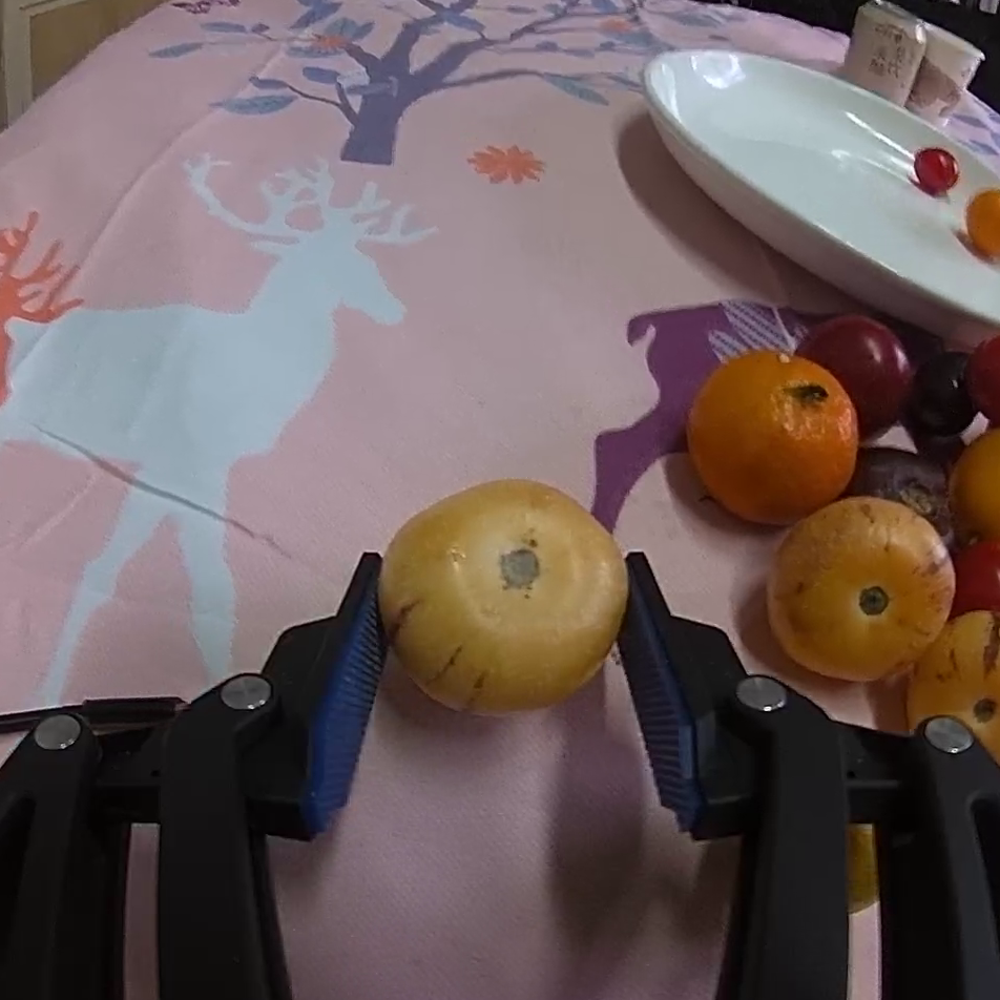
<question>How broad is the yellow fruit located at (x=501, y=595)?</question>
<answer>4.2 cm</answer>
<question>Which is the far one, the cloth located at (x=320, y=258) or the white oval plate?</question>
<answer>The white oval plate</answer>
<question>how far between the yellow fruit located at (x=501, y=595) and the white oval plate located at (x=793, y=149)</question>
<answer>31.9 cm</answer>
